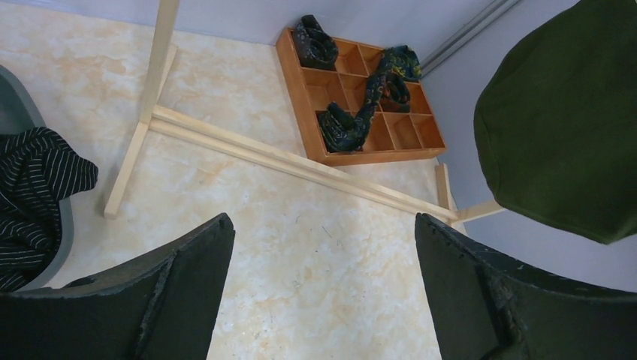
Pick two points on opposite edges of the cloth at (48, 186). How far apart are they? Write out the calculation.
True size ≈ 13.0 cm
Edge pixels: (48, 129), (48, 263)
Size in pixels = 263 - 129 = 134 px
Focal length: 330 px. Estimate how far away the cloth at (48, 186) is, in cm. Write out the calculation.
Distance = focal length * true size / size in pixels = 330 * 13.0 / 134 = 32.0 cm
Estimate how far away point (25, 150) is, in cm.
29.8
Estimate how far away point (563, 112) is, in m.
0.380
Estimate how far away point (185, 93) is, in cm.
48.9
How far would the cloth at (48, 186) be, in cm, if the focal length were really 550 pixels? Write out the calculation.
Distance = focal length * true size / size in pixels = 550 * 13.0 / 134 = 53.4 cm
